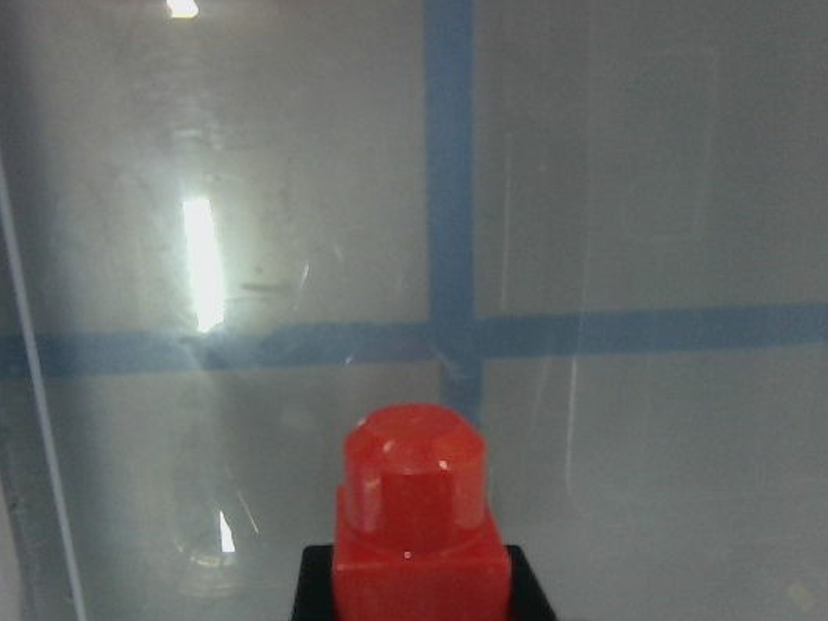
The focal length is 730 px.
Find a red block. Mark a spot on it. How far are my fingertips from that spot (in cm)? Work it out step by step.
Where the fingertips would meet: pixel (411, 589), depth ≈ 16.0 cm
Red block: pixel (422, 569), depth ≈ 13.1 cm
Ahead = object depth - fingertip depth = 13.1 - 16.0 = -2.9 cm
Right of the fingertips ≈ 0.0 cm
Down from the fingertips ≈ -1.4 cm
Distance = √(ahead² + right² + down²) = √((-2.9)² + 0.0² + (-1.4)²) = 3.2 cm
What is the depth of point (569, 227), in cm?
16.7
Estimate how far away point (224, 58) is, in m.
0.155
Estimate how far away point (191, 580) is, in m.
0.189
